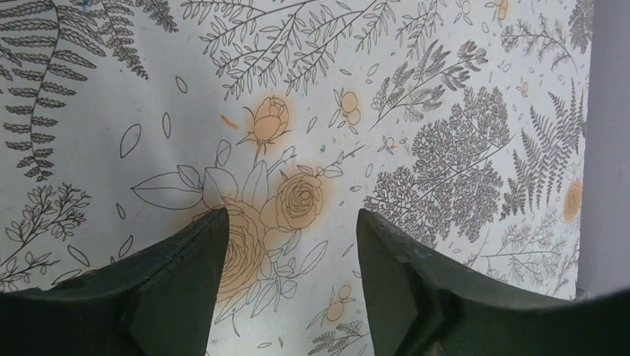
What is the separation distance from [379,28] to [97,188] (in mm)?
144

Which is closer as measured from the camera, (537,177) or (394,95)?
(394,95)

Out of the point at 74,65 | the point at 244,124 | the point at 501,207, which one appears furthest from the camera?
the point at 501,207

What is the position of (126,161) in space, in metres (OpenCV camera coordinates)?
(-0.064, -0.005, 0.126)

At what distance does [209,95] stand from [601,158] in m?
0.410

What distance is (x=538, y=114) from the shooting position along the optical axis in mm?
310

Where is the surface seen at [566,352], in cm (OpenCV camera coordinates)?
(2.7, 1.9, 4.3)

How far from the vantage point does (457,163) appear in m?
0.250

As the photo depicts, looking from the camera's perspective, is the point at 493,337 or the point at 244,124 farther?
the point at 244,124

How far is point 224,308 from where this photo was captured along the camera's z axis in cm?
16.0

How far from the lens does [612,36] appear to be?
35.6 centimetres

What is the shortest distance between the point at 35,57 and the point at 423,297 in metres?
0.121

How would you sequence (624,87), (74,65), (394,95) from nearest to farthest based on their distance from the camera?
(74,65) → (394,95) → (624,87)

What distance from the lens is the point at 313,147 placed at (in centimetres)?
17.5

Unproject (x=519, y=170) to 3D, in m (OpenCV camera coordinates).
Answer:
(0.156, -0.006, 0.305)

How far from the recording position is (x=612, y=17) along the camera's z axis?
35.1 centimetres

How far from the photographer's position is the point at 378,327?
0.115 meters

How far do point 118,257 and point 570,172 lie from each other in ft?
1.275

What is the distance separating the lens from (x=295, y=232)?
0.177 m

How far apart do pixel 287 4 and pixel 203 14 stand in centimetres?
3.7

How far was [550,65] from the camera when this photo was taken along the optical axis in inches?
12.14

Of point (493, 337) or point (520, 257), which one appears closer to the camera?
point (493, 337)

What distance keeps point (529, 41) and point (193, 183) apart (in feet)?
0.859
